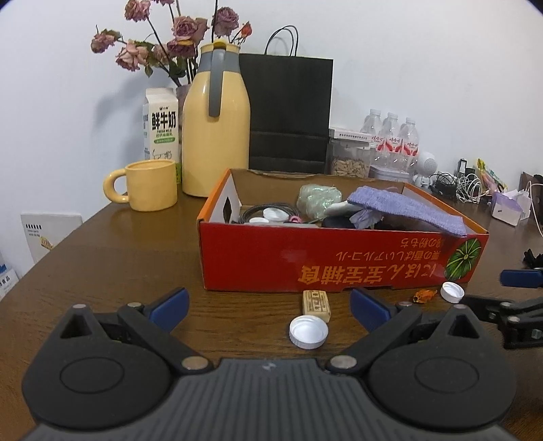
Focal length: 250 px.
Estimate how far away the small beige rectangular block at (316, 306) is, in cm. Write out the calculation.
Real size ≈ 2.4 cm
Opposite edges: (302, 306), (330, 306)
Size in the image = 330 - 302 = 28 px
Distance from the camera = focal length × real size / size in the image = 250 × 2.4 / 28 = 21.4 cm
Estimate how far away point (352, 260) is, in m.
0.219
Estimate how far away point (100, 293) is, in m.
0.206
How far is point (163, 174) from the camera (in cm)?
39.9
